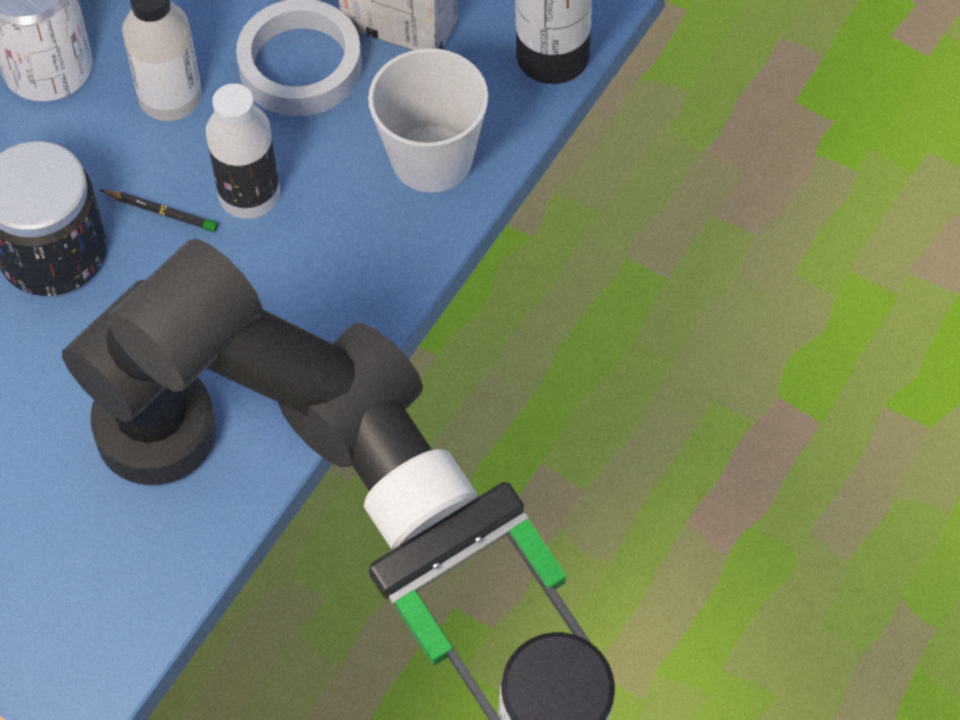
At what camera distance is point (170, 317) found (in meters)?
1.652

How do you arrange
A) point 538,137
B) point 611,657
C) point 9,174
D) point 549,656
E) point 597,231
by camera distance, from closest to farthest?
point 549,656 < point 9,174 < point 538,137 < point 611,657 < point 597,231

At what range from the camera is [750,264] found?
9.220 ft

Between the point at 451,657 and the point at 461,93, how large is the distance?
0.503 meters

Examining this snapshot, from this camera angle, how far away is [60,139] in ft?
6.782

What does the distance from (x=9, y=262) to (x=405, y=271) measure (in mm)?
302

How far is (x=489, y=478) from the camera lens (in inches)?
105.80

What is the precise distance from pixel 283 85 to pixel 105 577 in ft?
1.426

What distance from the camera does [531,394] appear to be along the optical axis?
8.975ft

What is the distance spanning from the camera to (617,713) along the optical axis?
2555mm

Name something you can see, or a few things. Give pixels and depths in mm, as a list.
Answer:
- cup [429,114]: 2051 mm
- pencil [163,210]: 2021 mm

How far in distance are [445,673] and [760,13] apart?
2.923ft

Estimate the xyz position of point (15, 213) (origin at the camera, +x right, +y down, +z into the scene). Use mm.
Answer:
(-344, -109, 1916)

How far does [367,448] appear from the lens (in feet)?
5.758

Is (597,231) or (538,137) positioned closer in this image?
(538,137)

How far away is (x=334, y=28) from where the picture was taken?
82.56 inches

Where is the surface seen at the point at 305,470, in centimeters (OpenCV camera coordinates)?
(-12.9, 8.2, 191.5)

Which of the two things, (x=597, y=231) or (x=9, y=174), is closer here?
(x=9, y=174)
